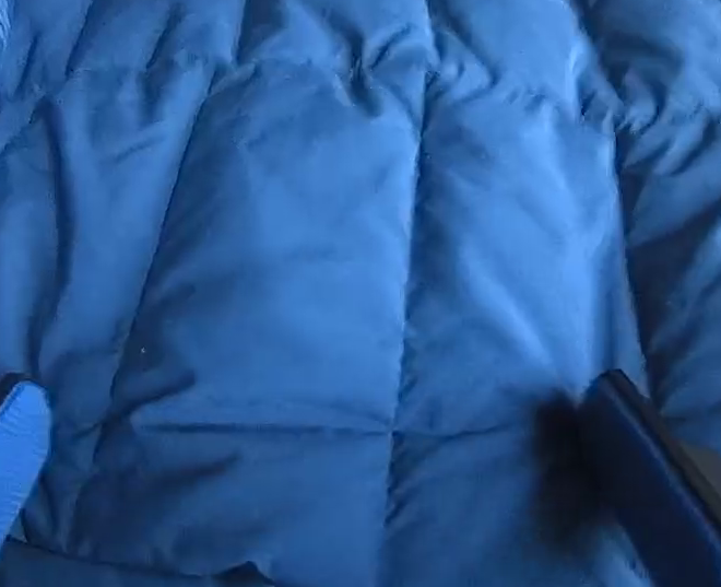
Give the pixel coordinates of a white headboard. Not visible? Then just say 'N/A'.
N/A
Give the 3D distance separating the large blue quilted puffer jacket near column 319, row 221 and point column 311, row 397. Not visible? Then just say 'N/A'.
about 0.039 m
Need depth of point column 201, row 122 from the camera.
about 0.159 m
